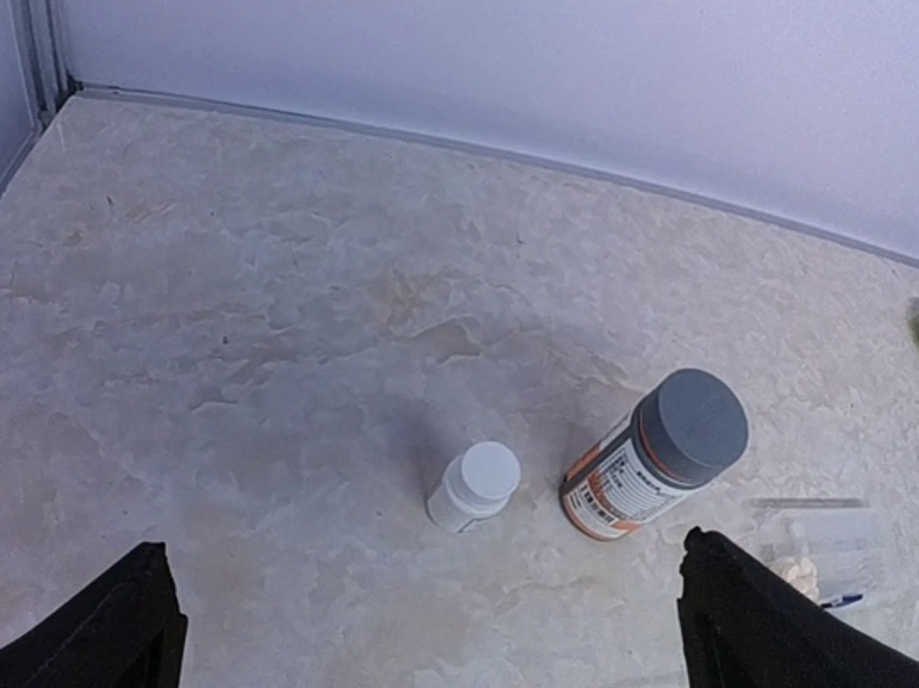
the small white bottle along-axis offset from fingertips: 130 mm
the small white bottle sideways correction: 26 mm to the right
